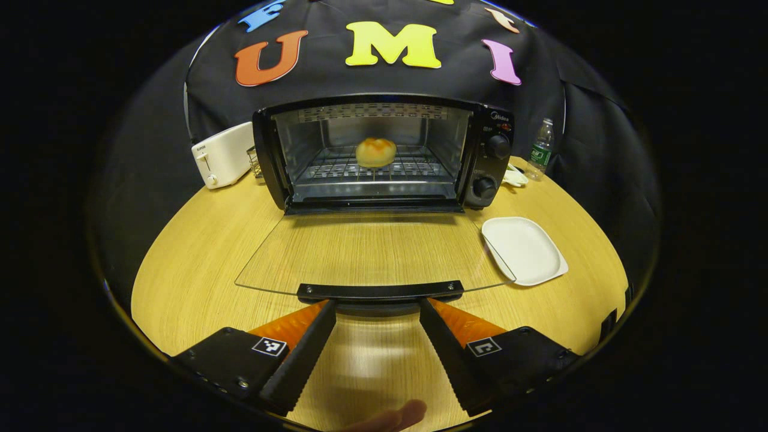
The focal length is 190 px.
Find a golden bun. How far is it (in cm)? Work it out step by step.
Pixel: (376, 152)
Edge pixels: (355, 153), (396, 153)
Size in pixels = 396 − 355 = 41 px
Actual size ≈ 6.3 cm
Distance = focal length × actual size / size in pixels = 190 × 6.3 / 41 = 29.2 cm
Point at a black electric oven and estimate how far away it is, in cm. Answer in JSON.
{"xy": [480, 156], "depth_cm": 19.7}
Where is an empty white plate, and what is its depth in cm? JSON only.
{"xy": [523, 249], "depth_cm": 20.9}
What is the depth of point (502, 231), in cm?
24.0
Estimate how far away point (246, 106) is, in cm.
42.9
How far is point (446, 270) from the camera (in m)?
0.200
